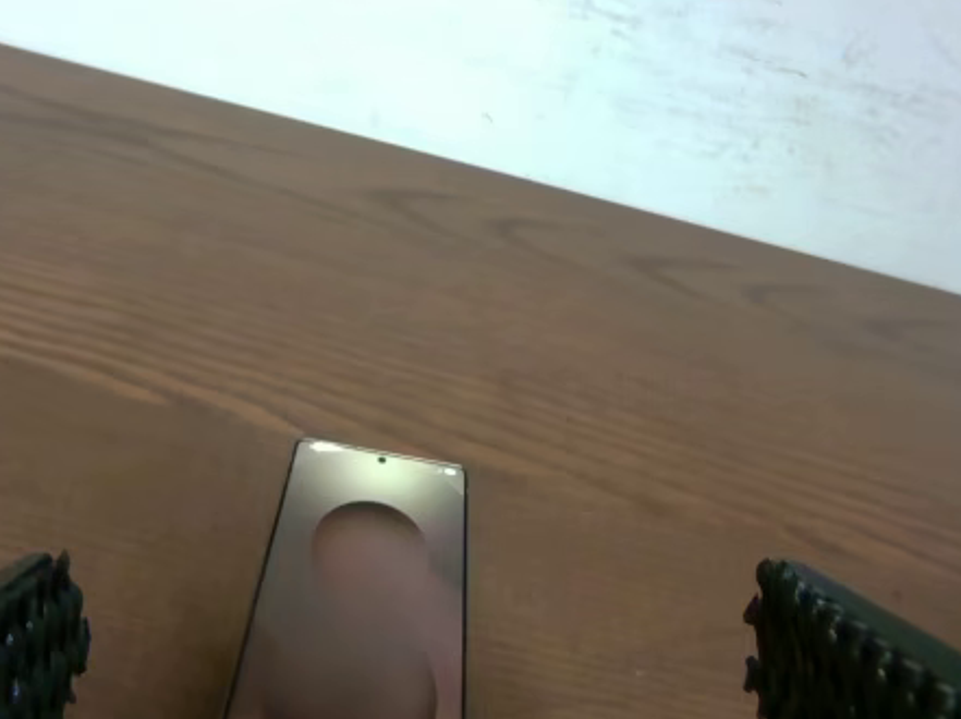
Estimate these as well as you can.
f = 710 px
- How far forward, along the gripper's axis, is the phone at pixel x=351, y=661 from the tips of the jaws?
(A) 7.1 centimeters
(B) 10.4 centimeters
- B
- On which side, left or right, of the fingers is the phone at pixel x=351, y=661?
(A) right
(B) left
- B
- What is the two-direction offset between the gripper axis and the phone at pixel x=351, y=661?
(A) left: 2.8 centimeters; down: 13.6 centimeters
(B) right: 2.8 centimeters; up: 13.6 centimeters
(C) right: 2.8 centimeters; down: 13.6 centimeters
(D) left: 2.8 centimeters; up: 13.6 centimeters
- A
